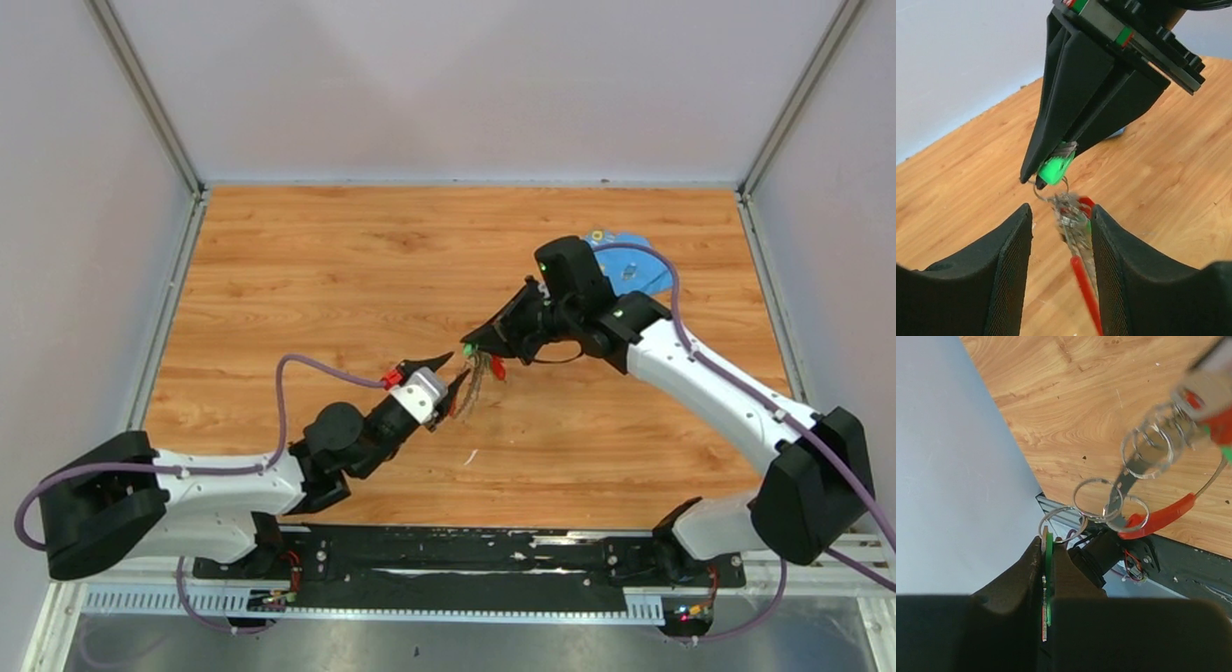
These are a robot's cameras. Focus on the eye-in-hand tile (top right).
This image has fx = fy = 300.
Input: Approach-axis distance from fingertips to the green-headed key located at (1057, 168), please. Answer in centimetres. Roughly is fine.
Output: It's 2 cm.
